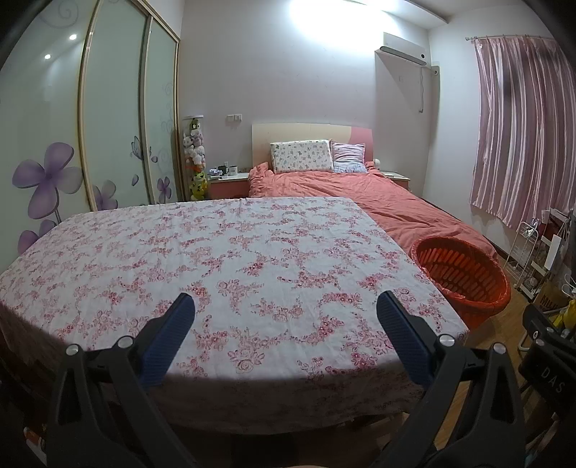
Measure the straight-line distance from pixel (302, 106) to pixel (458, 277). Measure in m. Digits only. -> 2.41
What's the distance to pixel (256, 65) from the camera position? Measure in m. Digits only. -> 1.95
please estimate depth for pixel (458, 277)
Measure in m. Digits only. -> 0.47
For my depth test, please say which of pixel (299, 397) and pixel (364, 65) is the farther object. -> pixel (364, 65)
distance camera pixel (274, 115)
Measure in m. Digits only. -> 2.26
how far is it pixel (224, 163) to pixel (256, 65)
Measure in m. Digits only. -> 1.24
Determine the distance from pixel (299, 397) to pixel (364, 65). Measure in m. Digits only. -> 3.12
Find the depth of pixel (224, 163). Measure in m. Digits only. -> 2.40
